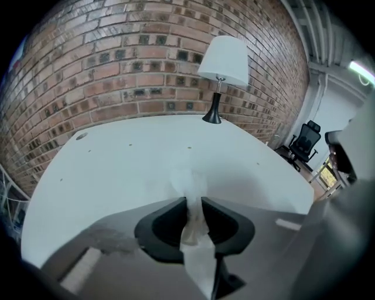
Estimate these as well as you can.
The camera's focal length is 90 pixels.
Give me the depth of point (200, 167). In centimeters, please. about 17.7 centimeters
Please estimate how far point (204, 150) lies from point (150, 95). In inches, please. about 13.9 inches
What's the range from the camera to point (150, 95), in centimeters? about 33.8 centimeters
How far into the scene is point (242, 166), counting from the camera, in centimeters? about 19.0 centimeters
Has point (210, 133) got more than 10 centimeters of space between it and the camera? yes
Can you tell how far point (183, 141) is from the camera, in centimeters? about 24.4 centimeters
